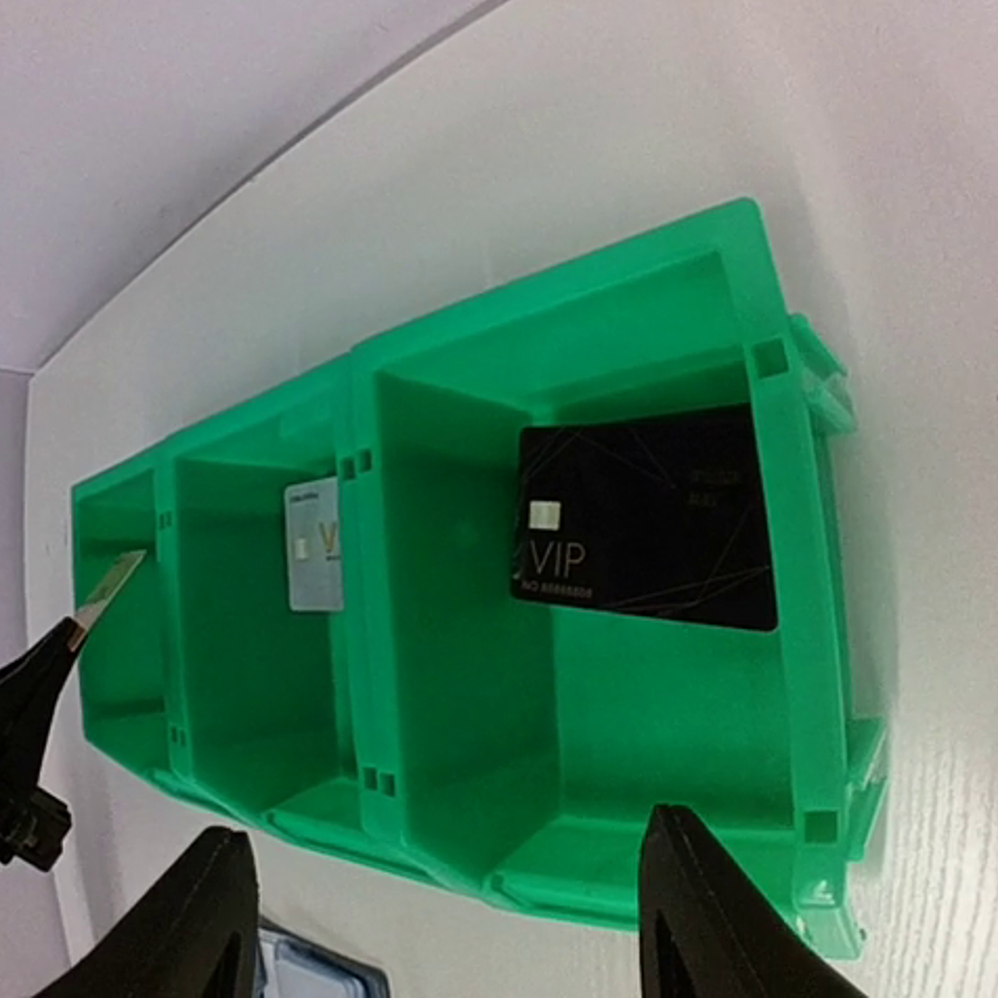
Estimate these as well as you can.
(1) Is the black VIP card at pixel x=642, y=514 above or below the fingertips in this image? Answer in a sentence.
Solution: The black VIP card at pixel x=642, y=514 appears above the fingertips in the image.
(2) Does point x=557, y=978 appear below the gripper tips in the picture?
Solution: Yes.
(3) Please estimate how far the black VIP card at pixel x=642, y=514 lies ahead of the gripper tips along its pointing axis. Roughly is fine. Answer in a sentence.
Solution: Counting only the direction the gripper points, the black VIP card at pixel x=642, y=514 is ahead of the jaw tips by 4 inches.
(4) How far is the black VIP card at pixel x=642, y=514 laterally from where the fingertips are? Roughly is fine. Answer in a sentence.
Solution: The lateral move that lines the hand up with the black VIP card at pixel x=642, y=514 is 2 inches right.
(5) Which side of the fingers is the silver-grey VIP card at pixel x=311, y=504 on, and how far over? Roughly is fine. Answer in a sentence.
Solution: Lining my fingers up with the silver-grey VIP card at pixel x=311, y=504 takes a sideways move of 2 inches left.
